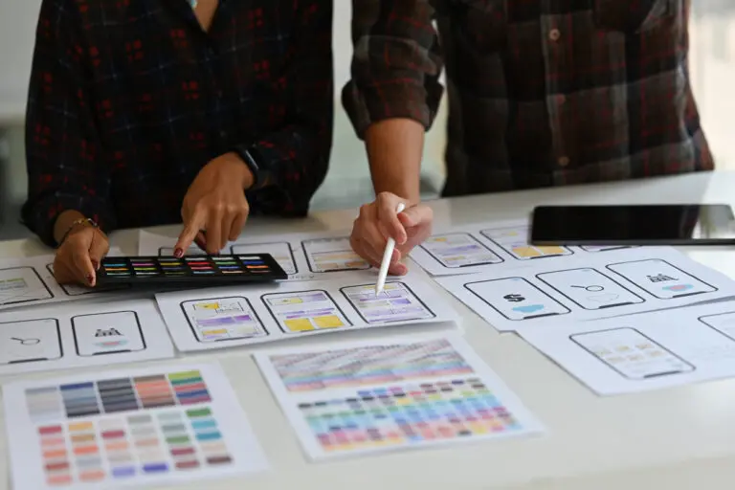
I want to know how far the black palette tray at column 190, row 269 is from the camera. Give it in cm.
170.2 centimetres.
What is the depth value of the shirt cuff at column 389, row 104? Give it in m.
Approximately 1.977 metres.
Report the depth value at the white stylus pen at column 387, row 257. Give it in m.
Its depth is about 1.696 metres.
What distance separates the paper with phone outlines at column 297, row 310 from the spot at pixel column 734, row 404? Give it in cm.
Straight line: 45.5 centimetres.
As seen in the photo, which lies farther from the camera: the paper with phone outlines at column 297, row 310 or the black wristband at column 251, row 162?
The black wristband is farther.
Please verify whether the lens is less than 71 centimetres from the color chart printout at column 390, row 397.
no
